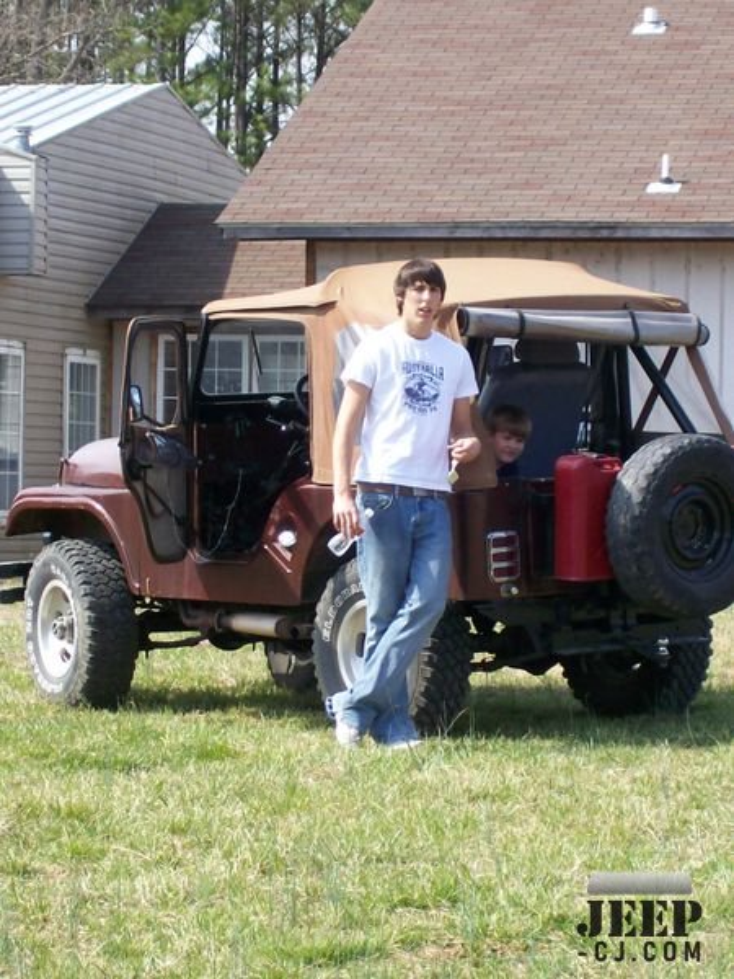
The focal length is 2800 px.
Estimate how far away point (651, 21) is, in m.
27.113
